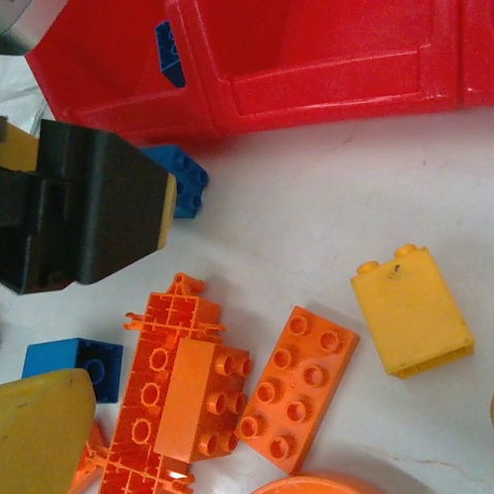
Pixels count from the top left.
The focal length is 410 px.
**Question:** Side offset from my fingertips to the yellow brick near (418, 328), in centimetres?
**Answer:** right: 4.4 centimetres

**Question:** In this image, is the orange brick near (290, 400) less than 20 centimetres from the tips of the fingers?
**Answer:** yep

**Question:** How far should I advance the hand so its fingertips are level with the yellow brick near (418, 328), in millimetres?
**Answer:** approx. 45 millimetres

